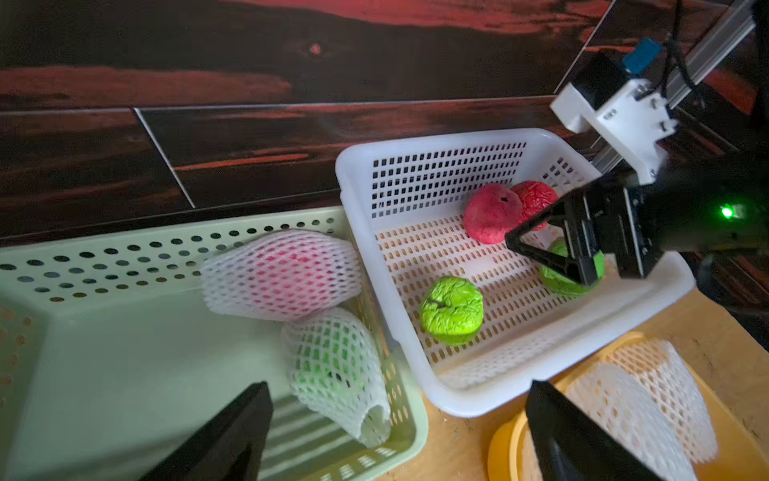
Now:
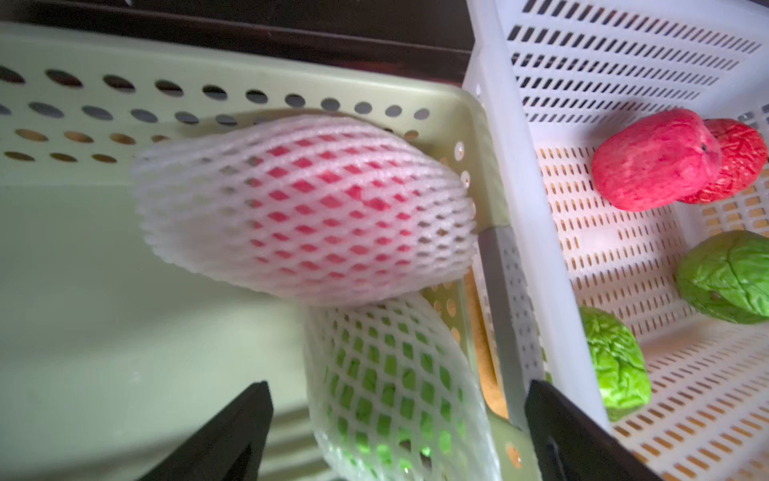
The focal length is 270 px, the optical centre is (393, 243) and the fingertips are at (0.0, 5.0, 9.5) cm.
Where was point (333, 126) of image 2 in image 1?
[285, 235]
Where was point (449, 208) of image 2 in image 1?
[343, 261]
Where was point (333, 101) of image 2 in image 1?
[285, 225]
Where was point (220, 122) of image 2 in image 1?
[236, 245]
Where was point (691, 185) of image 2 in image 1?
[505, 220]
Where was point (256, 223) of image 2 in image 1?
[253, 285]
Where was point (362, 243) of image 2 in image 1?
[300, 285]
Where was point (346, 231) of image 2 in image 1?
[292, 281]
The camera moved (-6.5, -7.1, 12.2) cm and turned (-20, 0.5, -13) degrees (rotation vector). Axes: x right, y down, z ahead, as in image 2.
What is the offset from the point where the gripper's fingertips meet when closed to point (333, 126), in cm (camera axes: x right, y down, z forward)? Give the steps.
Same point in image 1: (285, 235)
Lens distortion: small
Without the rotation = (285, 235) rotated by (20, -0.5, 13) degrees = (288, 108)
Disparity in x = 288 - 333 = -45 px
Pixels from centre = 288 - 393 = -105 px
Depth = (focal length · move right - pixels from centre · move ahead) / disparity = (270 · (-6.5) - (-105) · 12.2) / (-45) = (-1755 - (-1281)) / (-45) = -474 / (-45) = 10.5 cm
Right of the camera ≈ -2.4 cm
Down from the camera ≈ -4.2 cm
From the fingertips = (right, down, depth) - fingertips = (-2.4, -4.2, 10.5) - (0.0, 5.0, 9.5) = (-2.4, -9.2, 1.0) cm
Between the fingers? no
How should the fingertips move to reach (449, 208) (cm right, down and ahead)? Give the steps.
Same point in image 1: (343, 261)
Lens distortion: small
Without the rotation = (343, 261) rotated by (20, -0.5, 13) degrees = (346, 153)
Disparity in x = 346 - 449 = -103 px
Pixels from centre = 346 - 393 = -47 px
Depth = (focal length · move right - pixels from centre · move ahead) / disparity = (270 · (-6.5) - (-47) · 12.2) / (-103) = (-1755 - (-573.4)) / (-103) = -1181.6 / (-103) = 11.5 cm
Right of the camera = (x - centre x) · depth / focal length = (449 - 393) · 11.5 / 270 = 2.4 cm
Down from the camera = (y - centre y) · depth / focal length = (208 - 243) · 11.5 / 270 = -1.5 cm
From the fingertips = (right, down, depth) - fingertips = (2.4, -1.5, 11.5) - (0.0, 5.0, 9.5) = (2.4, -6.5, 2.0) cm
Between the fingers? no
